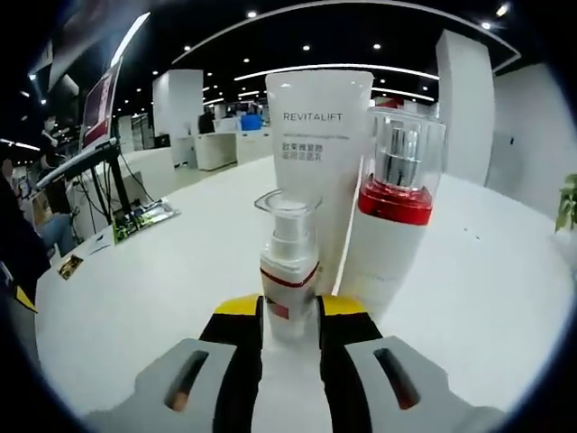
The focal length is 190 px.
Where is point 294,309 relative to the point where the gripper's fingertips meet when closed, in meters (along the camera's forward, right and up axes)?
(-0.026, -0.009, -0.001)

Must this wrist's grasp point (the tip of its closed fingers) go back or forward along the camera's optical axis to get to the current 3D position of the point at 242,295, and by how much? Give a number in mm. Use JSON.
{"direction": "forward", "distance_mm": 50}

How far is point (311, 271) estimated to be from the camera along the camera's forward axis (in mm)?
97

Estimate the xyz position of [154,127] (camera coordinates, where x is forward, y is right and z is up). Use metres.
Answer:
(3.630, -3.493, 2.197)

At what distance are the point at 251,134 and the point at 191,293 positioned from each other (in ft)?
8.88

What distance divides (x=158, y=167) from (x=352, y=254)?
6.569 feet

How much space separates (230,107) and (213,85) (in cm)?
104.1

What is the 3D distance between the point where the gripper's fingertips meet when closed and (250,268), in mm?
105

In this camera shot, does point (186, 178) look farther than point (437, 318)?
Yes

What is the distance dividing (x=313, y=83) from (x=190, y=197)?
41.5cm

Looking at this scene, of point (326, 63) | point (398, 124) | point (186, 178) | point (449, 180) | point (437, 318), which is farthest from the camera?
point (326, 63)

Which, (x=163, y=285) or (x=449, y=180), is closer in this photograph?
(x=163, y=285)

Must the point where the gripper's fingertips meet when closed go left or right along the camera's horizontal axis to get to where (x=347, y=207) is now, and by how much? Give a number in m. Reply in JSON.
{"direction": "right", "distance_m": 0.020}

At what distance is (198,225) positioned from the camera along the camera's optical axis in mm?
297

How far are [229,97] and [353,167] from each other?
6.19 m

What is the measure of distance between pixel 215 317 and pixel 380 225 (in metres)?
0.09

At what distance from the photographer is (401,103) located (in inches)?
176.51

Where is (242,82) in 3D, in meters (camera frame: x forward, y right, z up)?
(4.623, -1.416, 3.908)

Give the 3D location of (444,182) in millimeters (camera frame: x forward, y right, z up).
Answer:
(543, 589, 115)

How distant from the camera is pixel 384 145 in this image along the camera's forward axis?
78mm

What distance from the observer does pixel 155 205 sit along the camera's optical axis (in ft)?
1.21

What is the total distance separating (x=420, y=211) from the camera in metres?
0.07

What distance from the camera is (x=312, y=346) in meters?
0.13

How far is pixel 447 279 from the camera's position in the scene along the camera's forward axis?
0.17m

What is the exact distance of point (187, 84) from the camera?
329.0cm

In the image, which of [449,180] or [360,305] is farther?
[449,180]

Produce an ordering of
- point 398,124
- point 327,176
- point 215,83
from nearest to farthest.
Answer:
point 398,124 → point 327,176 → point 215,83
